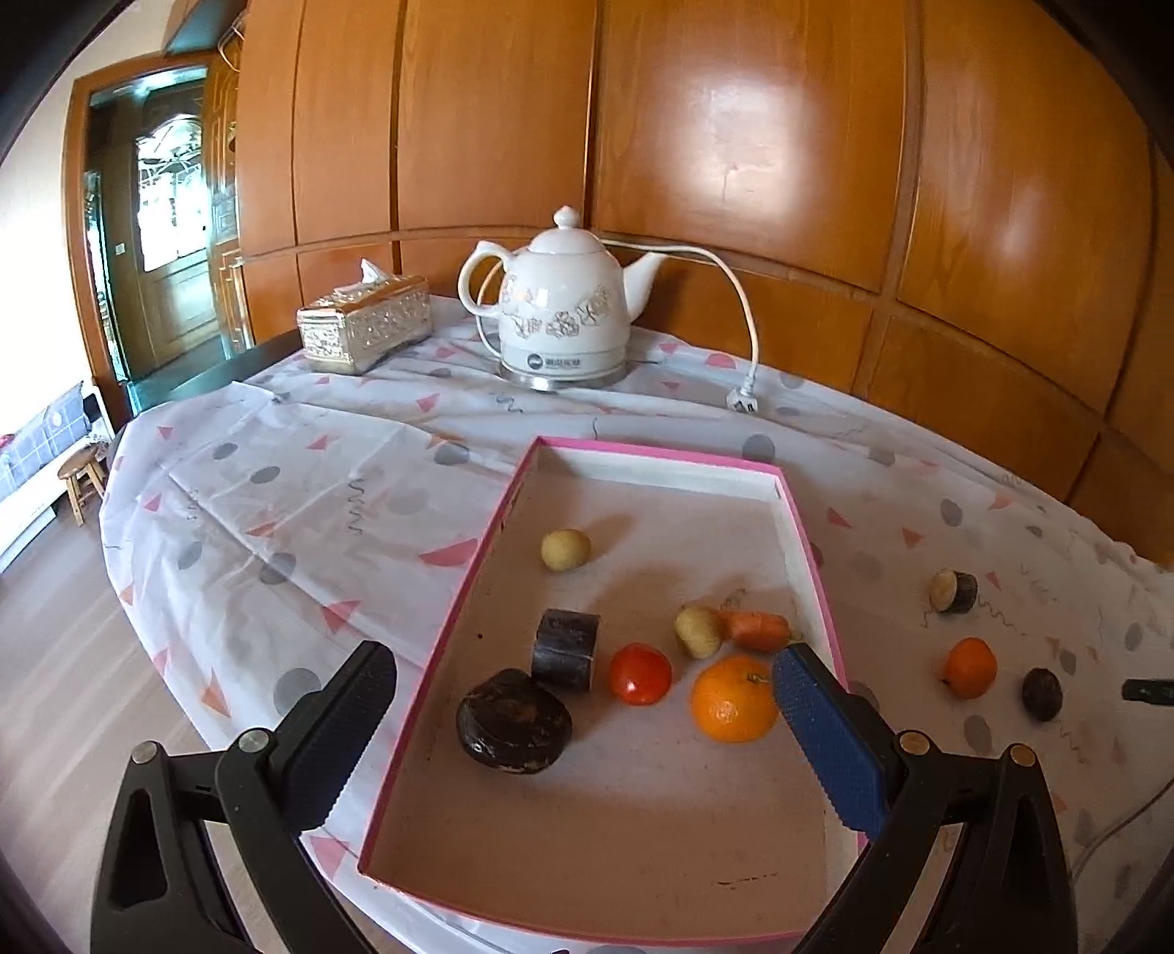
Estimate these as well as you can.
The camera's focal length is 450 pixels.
Pushing the tray at pixel <665, 457> to the orange at pixel <734, 699> moves it, in depth from the camera, closer
If the robot picked up the tomato at pixel <640, 674>, it would carry it to the cloth at pixel <309, 470> by moving it to the left in the frame.
Pushing the dark cylinder to the cloth at pixel <309, 470> moves it, in depth from the camera, farther
Pushing the carrot to the tissue box at pixel <365, 323> moves it, in depth from the camera, farther
Seen from the camera, the offset of the cloth at pixel <309, 470> from the kettle at pixel <563, 309> is 0.224 m left, 0.166 m down and 0.074 m back.
Given the location of the tissue box at pixel <365, 323>, the move that brings the tomato at pixel <640, 674> there in camera terms is 0.304 m left, 0.312 m up and 0.306 m forward.
The side of the image the cloth at pixel <309, 470> must move toward to reach the orange at pixel <734, 699> is the right.
the depth move for the tissue box at pixel <365, 323> to reach the pale ball, relative to the camera, is closer
